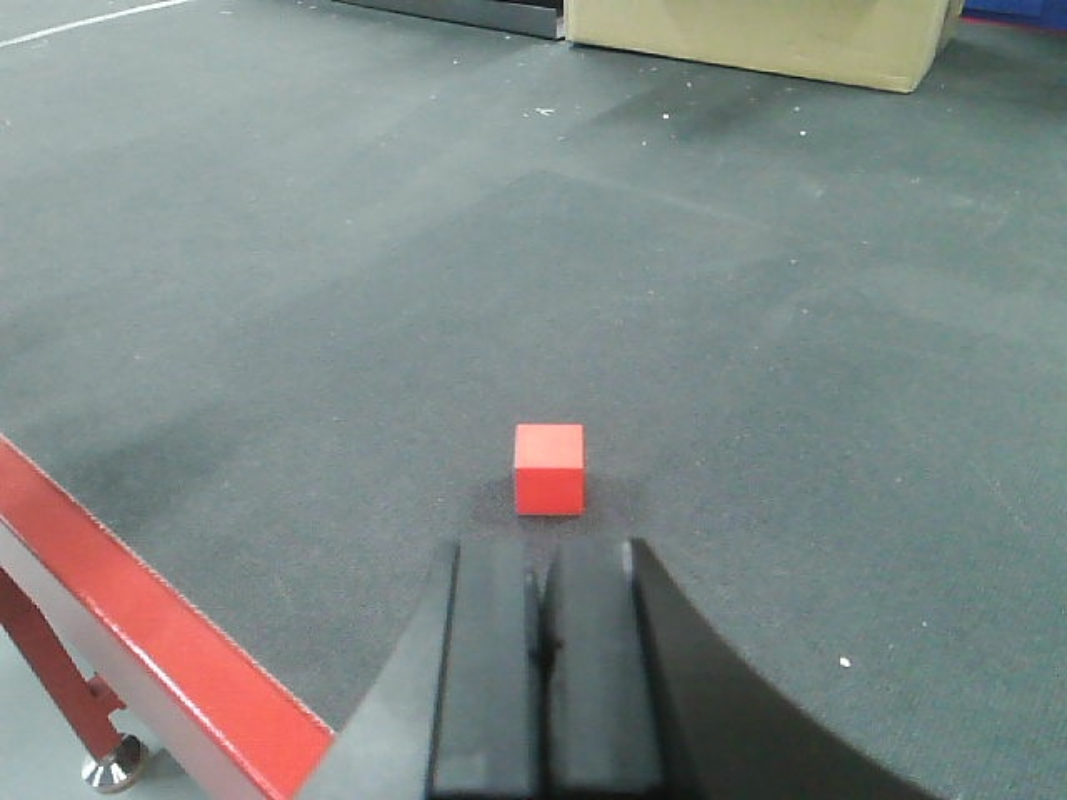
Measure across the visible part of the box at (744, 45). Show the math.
Physical size ≈ 38.5 cm
Endpoints: (602, 45), (942, 45)
Apparent size = 942 − 602 = 340 px
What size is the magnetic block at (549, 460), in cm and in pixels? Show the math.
Physical size ≈ 4.5 cm
Endpoints: (549, 425), (549, 514)
Apparent size = 514 − 425 = 89 px
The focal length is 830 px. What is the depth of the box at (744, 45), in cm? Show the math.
Distance = focal length × physical size / apparent size = 830 × 38.5 / 340 = 94.0 cm
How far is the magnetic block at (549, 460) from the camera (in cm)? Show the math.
Distance = focal length × physical size / apparent size = 830 × 4.5 / 89 = 42.0 cm
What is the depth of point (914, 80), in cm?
88.6
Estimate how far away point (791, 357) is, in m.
0.525
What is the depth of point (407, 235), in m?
0.683
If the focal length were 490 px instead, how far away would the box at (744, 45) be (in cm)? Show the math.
Distance = focal length × physical size / apparent size = 490 × 38.5 / 340 = 55.5 cm
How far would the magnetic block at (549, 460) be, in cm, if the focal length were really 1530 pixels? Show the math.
Distance = focal length × physical size / apparent size = 1530 × 4.5 / 89 = 77.4 cm
